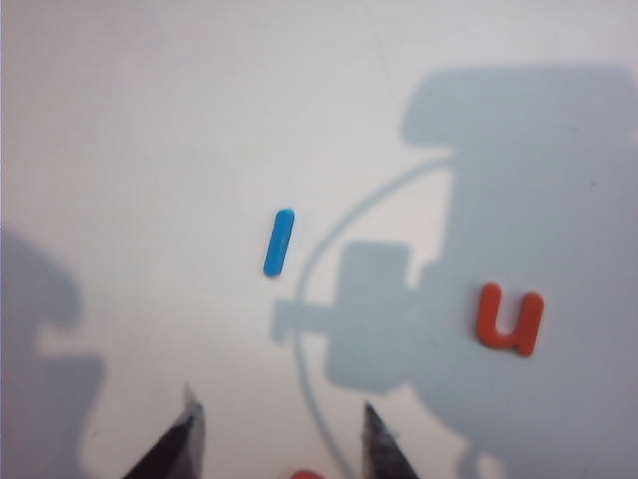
How far to the left or right of where the gripper is pointing is the bar at <280, 242>? Answer in a sentence.
Measured left/right from the fingertips, the bar at <280, 242> sits 0.5 inches left.

